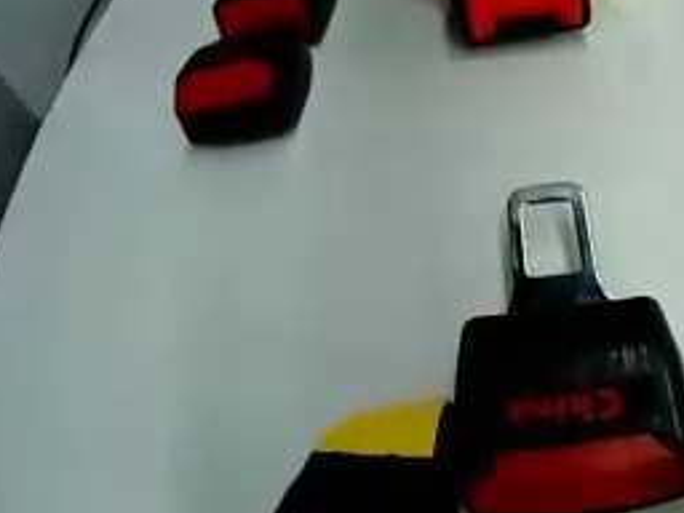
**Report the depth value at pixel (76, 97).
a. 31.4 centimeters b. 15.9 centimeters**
a.

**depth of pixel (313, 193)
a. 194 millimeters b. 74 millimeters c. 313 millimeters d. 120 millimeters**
a.

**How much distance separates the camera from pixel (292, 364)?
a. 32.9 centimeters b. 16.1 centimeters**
b.

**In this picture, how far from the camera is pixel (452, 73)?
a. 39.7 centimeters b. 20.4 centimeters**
b.

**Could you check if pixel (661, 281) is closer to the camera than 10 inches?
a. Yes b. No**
a.

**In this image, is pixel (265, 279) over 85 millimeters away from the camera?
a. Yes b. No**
a.

